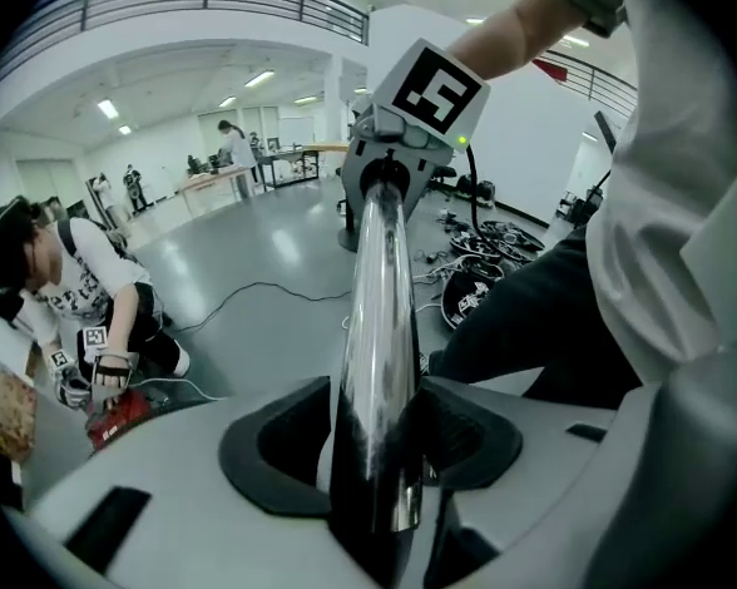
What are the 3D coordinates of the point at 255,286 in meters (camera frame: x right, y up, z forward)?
(-0.744, 0.049, 1.137)

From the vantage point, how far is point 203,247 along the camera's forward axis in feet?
4.856

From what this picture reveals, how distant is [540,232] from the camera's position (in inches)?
87.36

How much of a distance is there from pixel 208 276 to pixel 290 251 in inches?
26.44

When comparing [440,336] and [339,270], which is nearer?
[440,336]

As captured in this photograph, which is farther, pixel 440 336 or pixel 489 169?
pixel 489 169

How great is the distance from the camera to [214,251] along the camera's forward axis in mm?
1435

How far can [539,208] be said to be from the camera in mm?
2367

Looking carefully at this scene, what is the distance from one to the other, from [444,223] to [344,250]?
1.237 metres

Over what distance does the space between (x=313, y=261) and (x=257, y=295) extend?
0.466 meters

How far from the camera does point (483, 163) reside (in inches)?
96.78

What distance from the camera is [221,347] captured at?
814 mm

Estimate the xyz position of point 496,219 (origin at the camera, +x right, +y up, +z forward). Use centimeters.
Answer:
(183.2, 105.0, 227.9)

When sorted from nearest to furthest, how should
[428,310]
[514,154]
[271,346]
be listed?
[271,346] < [428,310] < [514,154]

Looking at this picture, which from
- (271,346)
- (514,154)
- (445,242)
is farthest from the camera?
(514,154)

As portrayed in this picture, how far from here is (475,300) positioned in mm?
914

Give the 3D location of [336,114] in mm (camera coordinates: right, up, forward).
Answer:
(-587, 3267, 2602)

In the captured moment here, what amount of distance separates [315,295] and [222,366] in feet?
2.053

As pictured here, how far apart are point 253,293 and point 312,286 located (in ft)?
1.255

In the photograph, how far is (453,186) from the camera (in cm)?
289.8

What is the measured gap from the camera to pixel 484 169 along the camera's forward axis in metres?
2.510

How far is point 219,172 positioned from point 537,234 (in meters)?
4.669
